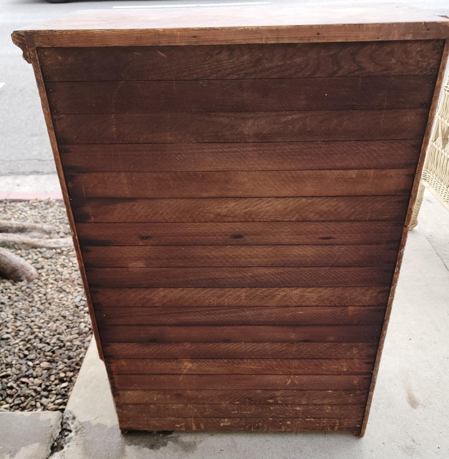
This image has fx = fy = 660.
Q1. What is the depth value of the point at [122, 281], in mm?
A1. 1728

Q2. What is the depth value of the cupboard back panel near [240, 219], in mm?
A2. 1636

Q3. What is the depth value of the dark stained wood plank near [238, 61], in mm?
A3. 1458

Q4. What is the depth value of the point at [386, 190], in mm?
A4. 1589

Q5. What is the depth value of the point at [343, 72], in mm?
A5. 1464

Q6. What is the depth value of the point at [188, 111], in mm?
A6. 1508

